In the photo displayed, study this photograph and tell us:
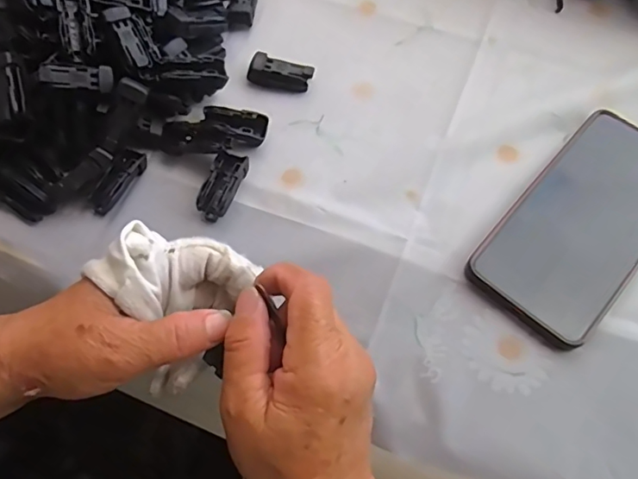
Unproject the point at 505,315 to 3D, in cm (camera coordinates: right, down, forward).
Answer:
(11.2, 4.6, 33.0)

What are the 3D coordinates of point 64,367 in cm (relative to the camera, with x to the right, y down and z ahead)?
(-11.7, 5.9, 23.2)

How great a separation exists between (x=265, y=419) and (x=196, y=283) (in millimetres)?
82

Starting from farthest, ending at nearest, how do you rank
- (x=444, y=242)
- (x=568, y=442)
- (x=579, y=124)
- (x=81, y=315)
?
(x=579, y=124) > (x=444, y=242) > (x=568, y=442) > (x=81, y=315)

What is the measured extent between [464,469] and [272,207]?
0.189 metres

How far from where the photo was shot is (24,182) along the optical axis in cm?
31.9

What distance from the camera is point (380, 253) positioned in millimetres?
334

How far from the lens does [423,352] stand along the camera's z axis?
314mm

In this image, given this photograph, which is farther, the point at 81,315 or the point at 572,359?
the point at 572,359

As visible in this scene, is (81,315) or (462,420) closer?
(81,315)

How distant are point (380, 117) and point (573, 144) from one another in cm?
13.1

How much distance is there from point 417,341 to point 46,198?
0.819 feet

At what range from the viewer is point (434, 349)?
316 mm

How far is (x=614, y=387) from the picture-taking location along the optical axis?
31.0cm

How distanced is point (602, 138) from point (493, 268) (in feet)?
0.421

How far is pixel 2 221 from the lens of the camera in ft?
1.086

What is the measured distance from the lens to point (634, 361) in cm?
31.6

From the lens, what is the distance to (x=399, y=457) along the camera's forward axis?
11.59 inches

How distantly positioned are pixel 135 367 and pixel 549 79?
13.76 inches

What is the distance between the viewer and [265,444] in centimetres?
23.0

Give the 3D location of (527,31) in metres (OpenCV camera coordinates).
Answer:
(0.161, -0.162, 0.421)

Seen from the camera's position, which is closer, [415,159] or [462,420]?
[462,420]

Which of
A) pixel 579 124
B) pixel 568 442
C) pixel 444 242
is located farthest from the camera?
pixel 579 124
